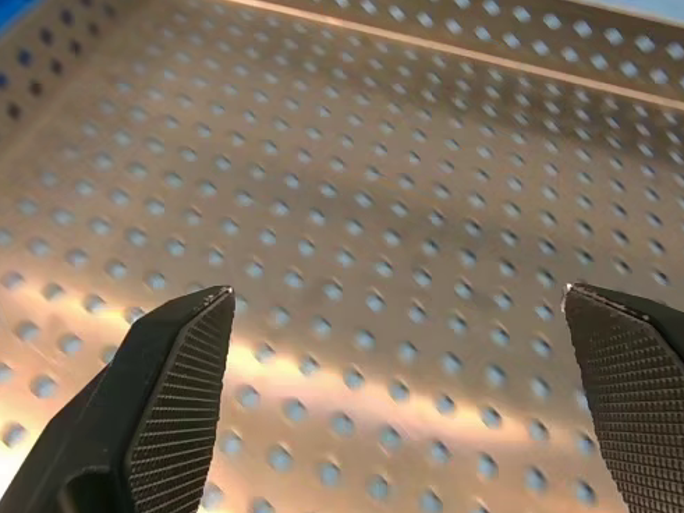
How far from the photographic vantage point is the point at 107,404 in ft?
0.21

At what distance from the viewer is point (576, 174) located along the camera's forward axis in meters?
0.29

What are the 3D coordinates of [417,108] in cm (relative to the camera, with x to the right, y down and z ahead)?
(4.1, -8.2, 30.2)

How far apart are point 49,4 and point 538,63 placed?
10.44 inches

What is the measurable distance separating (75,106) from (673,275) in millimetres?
302

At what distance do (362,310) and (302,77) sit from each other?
0.483 feet

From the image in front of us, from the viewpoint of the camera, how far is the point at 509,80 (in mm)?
324

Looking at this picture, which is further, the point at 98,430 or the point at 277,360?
the point at 277,360

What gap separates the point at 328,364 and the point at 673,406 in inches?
5.93

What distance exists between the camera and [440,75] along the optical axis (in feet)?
1.04

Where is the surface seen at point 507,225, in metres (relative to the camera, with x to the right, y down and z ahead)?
(0.078, -0.015, 0.263)

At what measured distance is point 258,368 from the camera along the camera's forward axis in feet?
0.69

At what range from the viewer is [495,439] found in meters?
0.20

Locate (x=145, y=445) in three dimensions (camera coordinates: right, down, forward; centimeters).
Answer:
(-2.3, 2.2, 6.3)

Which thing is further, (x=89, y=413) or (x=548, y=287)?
(x=548, y=287)

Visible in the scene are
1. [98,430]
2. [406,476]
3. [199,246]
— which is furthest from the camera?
[199,246]

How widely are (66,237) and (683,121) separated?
336mm

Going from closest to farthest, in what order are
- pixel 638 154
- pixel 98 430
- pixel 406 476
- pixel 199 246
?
pixel 98 430 < pixel 406 476 < pixel 199 246 < pixel 638 154

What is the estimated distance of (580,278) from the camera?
251 millimetres

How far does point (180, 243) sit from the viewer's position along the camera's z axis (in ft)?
0.78

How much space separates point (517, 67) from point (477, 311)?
0.17m

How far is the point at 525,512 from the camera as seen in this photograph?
0.619 ft
